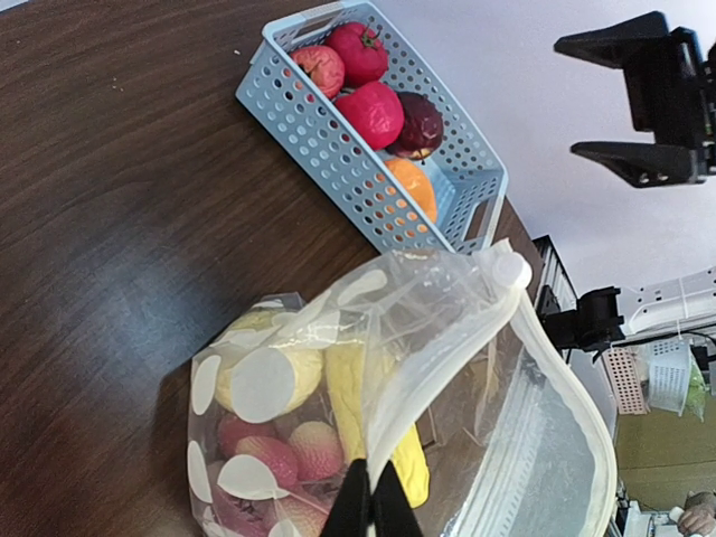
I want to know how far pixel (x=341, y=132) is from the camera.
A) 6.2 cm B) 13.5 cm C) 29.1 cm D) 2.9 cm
C) 29.1 cm
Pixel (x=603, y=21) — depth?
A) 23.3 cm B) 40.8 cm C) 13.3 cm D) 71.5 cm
B) 40.8 cm
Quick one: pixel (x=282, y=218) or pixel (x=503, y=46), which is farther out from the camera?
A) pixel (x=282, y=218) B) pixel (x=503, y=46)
B) pixel (x=503, y=46)
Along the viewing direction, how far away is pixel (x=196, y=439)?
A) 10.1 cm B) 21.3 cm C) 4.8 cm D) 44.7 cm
B) 21.3 cm
